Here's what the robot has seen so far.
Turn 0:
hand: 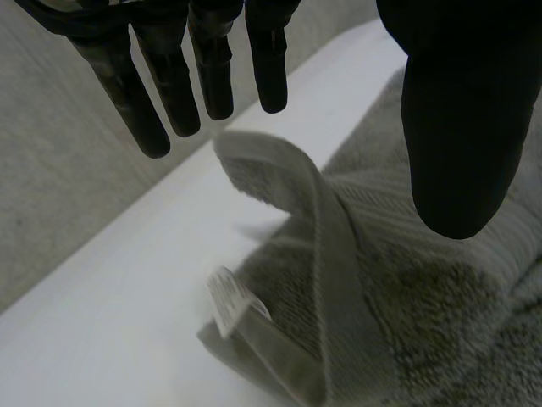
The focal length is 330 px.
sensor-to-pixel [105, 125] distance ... 24 inches
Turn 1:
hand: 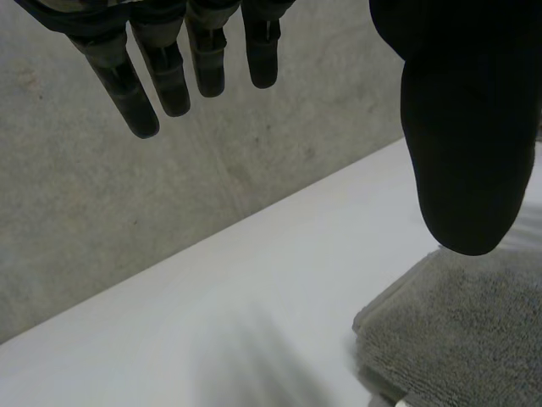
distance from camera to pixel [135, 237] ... 27 inches
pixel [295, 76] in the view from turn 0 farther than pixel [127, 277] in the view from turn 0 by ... 15 inches
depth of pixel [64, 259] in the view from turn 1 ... 25 inches
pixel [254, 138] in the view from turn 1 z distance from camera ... 29 inches
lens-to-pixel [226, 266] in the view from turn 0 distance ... 12 inches
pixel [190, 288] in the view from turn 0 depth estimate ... 12 inches
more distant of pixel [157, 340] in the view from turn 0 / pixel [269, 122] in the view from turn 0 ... Pixel [269, 122] in the view from turn 0
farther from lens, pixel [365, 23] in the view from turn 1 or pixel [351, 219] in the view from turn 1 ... Pixel [365, 23] in the view from turn 1
